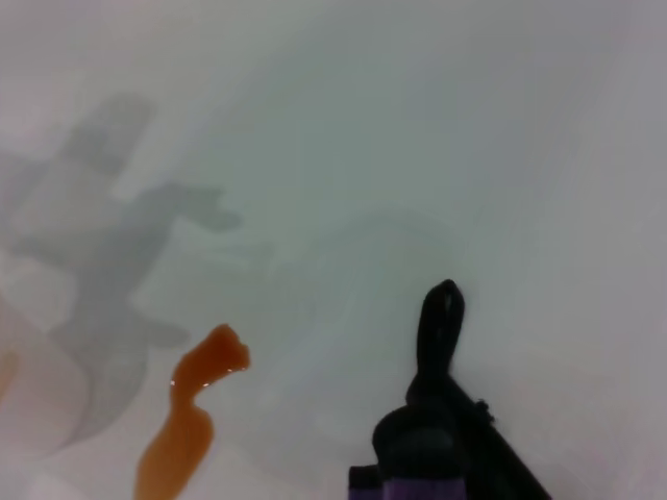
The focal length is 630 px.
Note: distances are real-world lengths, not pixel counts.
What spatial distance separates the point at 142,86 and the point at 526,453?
1.200ft

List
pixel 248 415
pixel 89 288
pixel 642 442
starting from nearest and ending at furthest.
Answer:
pixel 642 442
pixel 248 415
pixel 89 288

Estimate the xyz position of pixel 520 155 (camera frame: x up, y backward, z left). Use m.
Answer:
(0.051, -0.338, -0.096)

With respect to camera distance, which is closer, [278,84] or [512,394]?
[512,394]

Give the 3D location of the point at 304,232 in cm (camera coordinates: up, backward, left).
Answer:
(1.1, -35.0, 2.0)

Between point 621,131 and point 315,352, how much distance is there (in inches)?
7.65

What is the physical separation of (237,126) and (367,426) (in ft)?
0.733

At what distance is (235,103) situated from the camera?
0.427 meters

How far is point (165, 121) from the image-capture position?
437 mm

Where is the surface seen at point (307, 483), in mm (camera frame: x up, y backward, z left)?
(-100, -273, 14)

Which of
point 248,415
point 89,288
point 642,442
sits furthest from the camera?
point 89,288

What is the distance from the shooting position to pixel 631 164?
1.043ft

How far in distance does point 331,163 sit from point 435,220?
3.08 inches

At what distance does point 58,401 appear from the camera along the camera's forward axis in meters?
0.329

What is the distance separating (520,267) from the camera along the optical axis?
0.303m

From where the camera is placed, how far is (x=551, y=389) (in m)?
0.268

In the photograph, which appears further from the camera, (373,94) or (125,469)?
(373,94)

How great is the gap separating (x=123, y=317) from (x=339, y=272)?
0.124 meters

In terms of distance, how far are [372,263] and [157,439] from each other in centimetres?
13.5

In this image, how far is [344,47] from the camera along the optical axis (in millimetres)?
428

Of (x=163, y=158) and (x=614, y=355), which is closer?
(x=614, y=355)

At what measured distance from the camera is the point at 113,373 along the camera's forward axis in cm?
33.2

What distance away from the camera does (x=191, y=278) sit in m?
0.354
